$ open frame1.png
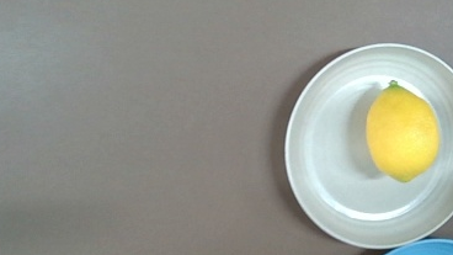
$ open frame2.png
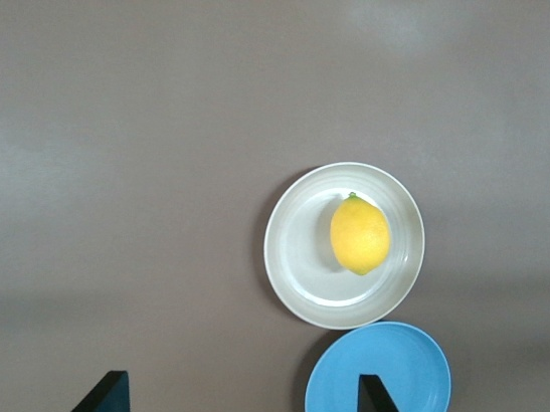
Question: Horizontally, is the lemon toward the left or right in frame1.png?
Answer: right

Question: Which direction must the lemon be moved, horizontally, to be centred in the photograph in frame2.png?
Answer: left

